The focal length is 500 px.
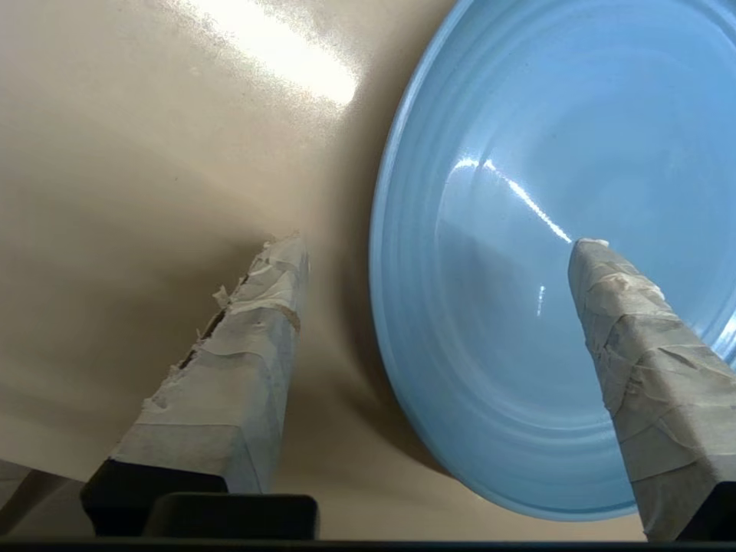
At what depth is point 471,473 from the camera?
14.7 cm

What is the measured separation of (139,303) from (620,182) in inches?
5.80

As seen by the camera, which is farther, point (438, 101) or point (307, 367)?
point (307, 367)

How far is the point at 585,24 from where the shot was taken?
0.13 metres

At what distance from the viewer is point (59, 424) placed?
13.7 cm

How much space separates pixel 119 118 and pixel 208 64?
0.03 meters

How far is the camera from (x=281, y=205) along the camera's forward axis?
0.14 meters

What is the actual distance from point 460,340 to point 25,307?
0.11 m

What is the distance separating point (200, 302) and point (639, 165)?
0.463 feet

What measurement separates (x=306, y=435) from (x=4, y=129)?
0.11 meters

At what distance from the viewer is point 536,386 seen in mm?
159

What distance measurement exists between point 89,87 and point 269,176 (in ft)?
0.15

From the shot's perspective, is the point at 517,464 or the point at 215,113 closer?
the point at 215,113

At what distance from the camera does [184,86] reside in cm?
12.7

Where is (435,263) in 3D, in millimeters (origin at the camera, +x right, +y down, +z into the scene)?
(19, -3, 137)

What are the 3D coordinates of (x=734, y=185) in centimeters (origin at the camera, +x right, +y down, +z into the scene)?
(13.5, -3.4, 17.4)

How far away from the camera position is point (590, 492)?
0.532 feet

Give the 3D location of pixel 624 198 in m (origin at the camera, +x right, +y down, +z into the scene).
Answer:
(0.084, -0.025, 0.158)

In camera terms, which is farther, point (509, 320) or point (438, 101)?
point (509, 320)

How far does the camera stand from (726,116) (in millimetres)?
163

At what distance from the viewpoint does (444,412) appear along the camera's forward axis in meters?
0.14
